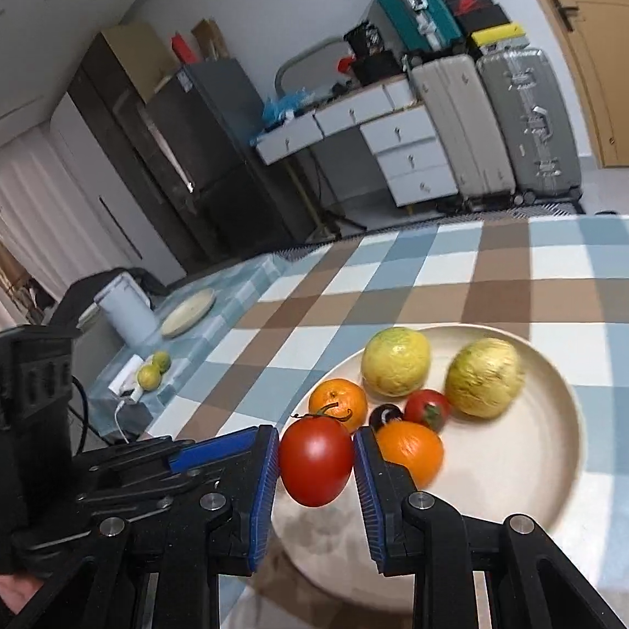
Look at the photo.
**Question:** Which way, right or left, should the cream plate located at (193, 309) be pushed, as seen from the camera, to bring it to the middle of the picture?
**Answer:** right

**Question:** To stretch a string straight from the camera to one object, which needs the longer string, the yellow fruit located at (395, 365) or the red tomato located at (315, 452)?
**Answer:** the yellow fruit

